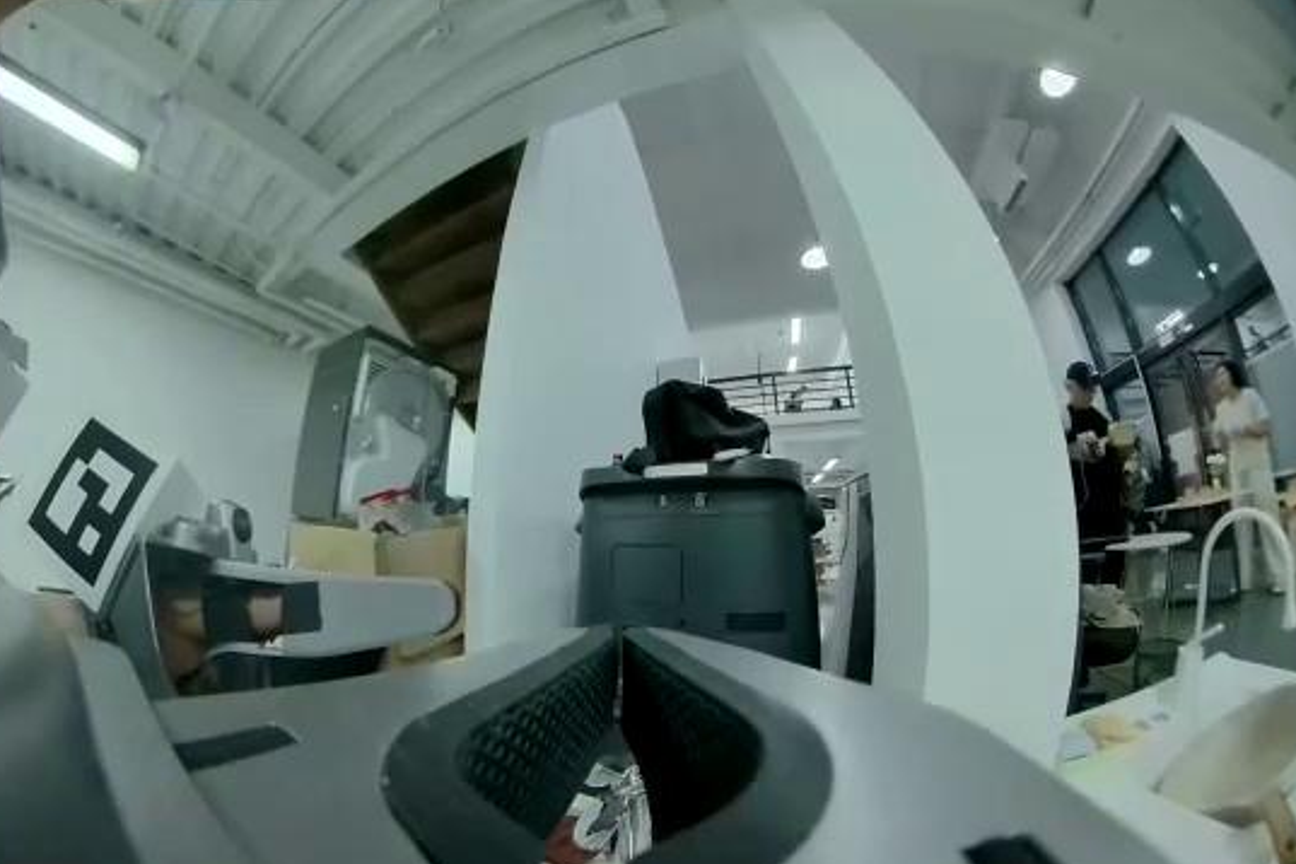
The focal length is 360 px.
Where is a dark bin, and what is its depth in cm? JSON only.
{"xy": [698, 529], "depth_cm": 71.7}
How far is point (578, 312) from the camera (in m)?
1.265
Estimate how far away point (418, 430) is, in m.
1.540
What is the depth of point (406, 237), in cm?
167.7
